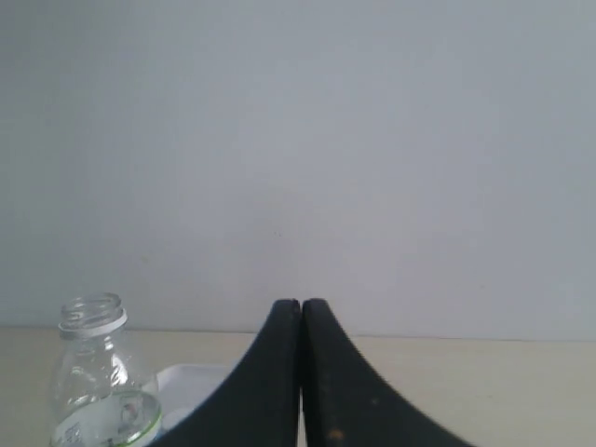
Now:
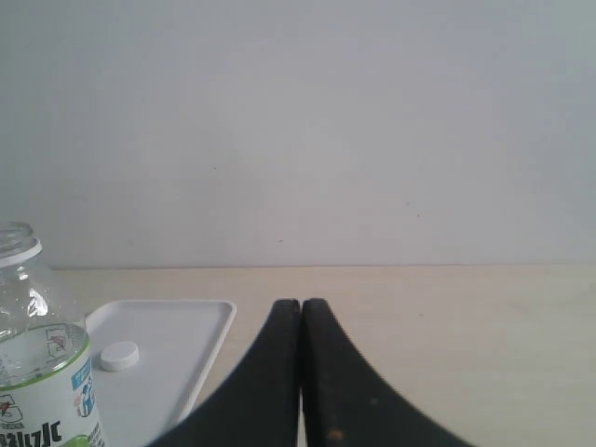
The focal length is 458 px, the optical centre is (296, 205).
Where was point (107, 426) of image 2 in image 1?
out of view
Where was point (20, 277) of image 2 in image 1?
[106, 346]
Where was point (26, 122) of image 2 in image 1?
[110, 190]
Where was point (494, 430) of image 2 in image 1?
out of view
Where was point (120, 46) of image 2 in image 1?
[198, 124]
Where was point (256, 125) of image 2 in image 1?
[319, 195]
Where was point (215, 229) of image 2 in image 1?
[275, 296]
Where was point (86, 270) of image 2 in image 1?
[151, 331]
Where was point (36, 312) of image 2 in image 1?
[118, 381]
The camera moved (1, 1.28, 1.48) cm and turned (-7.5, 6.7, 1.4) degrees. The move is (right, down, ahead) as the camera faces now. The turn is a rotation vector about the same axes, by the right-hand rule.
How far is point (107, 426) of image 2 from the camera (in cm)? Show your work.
In image 1: out of view, so can't triangulate
Depth ≈ 43.5 cm
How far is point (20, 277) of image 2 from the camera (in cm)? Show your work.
In image 1: (106, 346)
Lens distortion: small
Without the rotation = (106, 346) rotated by (7.5, -6.7, -1.4) degrees = (50, 294)
Disparity in x = 50 − 20 = 30 px
Pixels from centre = 50 − 296 = -246 px
Depth = (focal length × move right − pixels from centre × move ahead) ÷ disparity = (458 × 1 − (-246) × 1.48) ÷ 30 = (458 − (-364.08)) ÷ 30 = 822.08 ÷ 30 = 27.4 cm
